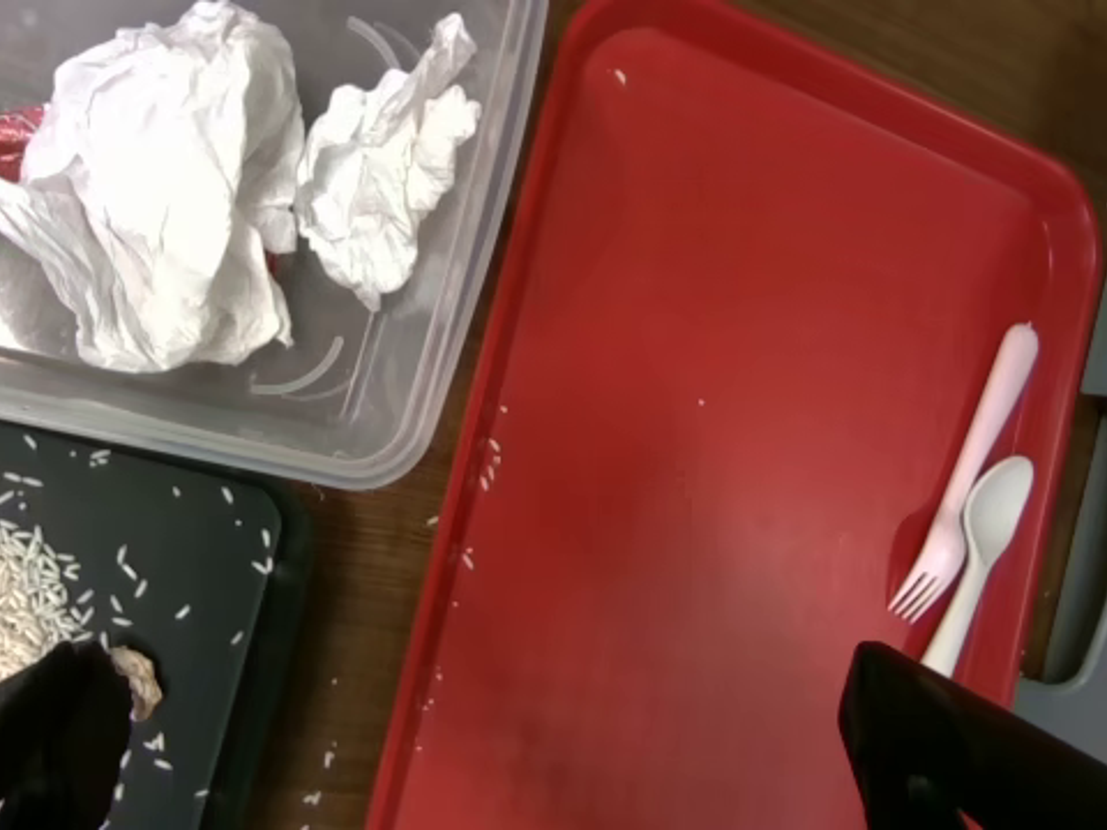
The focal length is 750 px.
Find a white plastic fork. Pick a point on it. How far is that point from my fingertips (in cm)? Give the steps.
Where the fingertips would meet: pixel (478, 682), depth ≈ 9.5 cm
White plastic fork: pixel (942, 552), depth ≈ 35.1 cm
Forward = object depth - fingertip depth = 35.1 - 9.5 = 25.6 cm
Right of the fingertips ≈ 21.6 cm
Down from the fingertips ≈ 3.0 cm
Distance = √(forward² + right² + down²) = √(25.6² + 21.6² + 3.0²) = 33.6 cm
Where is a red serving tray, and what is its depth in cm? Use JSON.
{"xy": [789, 243], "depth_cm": 33.8}
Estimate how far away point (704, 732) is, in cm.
32.9
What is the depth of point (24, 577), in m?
0.254
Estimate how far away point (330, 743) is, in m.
0.286
